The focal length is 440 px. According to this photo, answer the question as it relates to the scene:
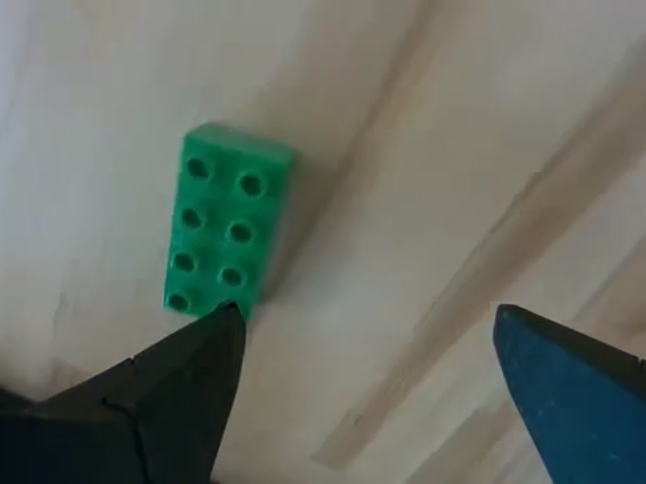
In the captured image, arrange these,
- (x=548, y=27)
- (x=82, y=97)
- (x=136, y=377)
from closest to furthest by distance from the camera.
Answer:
(x=136, y=377), (x=548, y=27), (x=82, y=97)

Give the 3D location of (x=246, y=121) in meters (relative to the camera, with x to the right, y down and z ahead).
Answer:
(-0.024, -0.038, 0.137)

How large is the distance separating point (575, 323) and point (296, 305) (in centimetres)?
10.1

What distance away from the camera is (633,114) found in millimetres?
122

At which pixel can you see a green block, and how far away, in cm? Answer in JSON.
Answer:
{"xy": [228, 221], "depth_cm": 12.7}

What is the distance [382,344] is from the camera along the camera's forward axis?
167 mm

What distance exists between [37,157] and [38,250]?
38 millimetres

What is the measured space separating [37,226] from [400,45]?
0.14 meters

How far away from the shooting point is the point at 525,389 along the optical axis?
0.09 meters

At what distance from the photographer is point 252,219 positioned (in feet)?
0.41

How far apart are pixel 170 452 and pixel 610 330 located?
152 mm

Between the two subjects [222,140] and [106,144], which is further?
[106,144]

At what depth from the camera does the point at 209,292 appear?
0.14m

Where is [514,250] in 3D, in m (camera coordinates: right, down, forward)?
(0.064, 0.003, 0.144)

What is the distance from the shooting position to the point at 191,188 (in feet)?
0.40

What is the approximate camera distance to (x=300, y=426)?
0.625 feet

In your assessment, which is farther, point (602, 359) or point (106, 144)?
point (106, 144)

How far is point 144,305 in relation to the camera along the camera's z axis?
0.17m
